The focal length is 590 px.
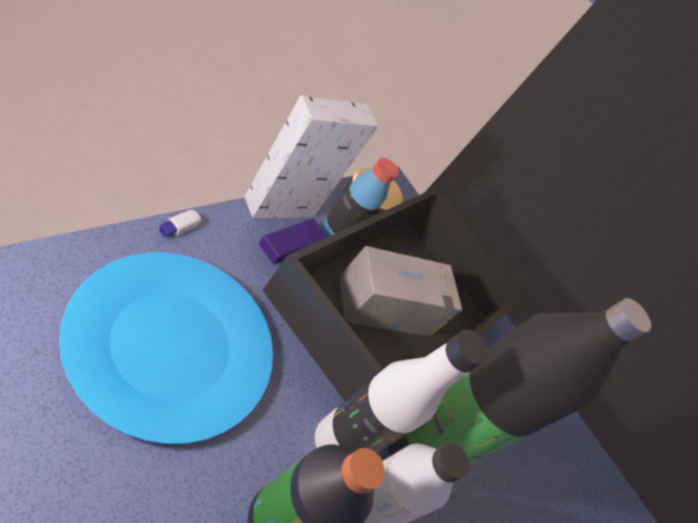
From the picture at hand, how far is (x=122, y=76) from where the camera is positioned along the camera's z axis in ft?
5.605

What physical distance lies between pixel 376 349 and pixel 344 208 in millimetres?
184

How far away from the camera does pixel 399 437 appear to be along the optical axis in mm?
544

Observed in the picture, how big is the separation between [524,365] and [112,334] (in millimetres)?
387

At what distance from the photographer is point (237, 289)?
25.90 inches

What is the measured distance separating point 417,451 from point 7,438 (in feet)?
1.135

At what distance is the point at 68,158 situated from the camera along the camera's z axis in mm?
1461

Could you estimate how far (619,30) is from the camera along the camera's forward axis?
0.860m

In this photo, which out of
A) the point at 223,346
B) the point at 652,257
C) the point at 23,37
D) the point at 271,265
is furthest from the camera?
the point at 23,37

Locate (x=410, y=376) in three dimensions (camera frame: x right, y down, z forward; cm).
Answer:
(5.3, 9.9, 50.5)

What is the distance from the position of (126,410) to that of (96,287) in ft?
0.425

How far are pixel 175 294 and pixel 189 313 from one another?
0.026 meters

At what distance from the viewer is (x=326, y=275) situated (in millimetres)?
749

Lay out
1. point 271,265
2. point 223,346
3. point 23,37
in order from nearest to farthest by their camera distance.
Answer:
1. point 223,346
2. point 271,265
3. point 23,37

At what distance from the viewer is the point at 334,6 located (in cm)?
256.8

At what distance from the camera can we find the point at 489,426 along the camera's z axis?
0.541m

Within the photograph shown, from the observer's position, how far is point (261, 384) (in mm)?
607

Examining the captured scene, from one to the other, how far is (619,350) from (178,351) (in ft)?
1.345

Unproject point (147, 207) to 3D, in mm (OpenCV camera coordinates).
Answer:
(-515, -136, 1492)

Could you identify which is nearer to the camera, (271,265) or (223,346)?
(223,346)

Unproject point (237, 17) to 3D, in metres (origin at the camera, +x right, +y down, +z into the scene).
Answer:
(-0.413, -0.902, 2.158)

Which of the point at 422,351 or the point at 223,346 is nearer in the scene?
the point at 223,346
